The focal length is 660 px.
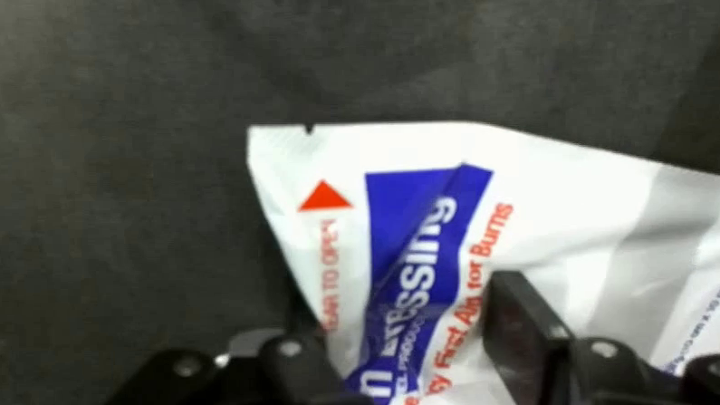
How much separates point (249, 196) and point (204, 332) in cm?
4.4

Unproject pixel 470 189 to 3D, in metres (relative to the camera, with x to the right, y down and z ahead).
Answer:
(0.025, -0.003, 0.156)

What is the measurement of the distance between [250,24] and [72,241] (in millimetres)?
69

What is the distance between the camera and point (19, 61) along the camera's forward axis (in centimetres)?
13.5

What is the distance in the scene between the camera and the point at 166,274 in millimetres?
165

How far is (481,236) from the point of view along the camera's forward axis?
0.162m

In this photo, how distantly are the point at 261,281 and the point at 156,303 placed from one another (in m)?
0.028

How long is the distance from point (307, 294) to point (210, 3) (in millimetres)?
69

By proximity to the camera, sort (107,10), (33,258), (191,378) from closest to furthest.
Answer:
(191,378), (107,10), (33,258)

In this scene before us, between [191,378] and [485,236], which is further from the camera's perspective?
[485,236]

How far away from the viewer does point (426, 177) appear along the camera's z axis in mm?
153

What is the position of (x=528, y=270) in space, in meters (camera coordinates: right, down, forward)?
(0.041, 0.017, 0.170)

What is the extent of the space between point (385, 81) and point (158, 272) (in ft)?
0.240

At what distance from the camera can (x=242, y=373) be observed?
120mm

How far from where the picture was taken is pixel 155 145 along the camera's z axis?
0.148 meters

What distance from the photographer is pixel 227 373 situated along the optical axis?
11.7cm

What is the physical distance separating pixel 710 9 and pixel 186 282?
0.435ft

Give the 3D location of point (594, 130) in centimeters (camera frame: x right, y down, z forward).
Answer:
(5.3, -1.6, 16.0)

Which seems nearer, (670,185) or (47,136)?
(47,136)

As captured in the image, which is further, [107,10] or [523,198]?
[523,198]

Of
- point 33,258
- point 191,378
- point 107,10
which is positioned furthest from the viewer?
point 33,258

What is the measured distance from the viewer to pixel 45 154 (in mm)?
145

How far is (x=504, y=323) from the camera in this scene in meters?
0.157
